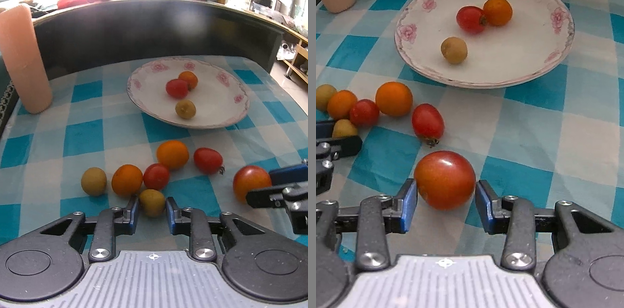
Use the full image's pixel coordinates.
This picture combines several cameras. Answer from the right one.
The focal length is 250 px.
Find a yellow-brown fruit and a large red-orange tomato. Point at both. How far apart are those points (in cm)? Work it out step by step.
Yellow-brown fruit: at (344, 128), depth ≈ 20.8 cm
Large red-orange tomato: at (445, 180), depth ≈ 13.3 cm
Difference across the image ≈ 9.3 cm
Depth difference = 20.8 - 13.3 = 7.5 cm
Distance = √(difference across the image² + depth difference²) = √(9.3² + 7.5²) = 11.9 cm
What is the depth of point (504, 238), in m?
0.165
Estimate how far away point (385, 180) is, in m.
0.204
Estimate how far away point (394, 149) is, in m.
0.216
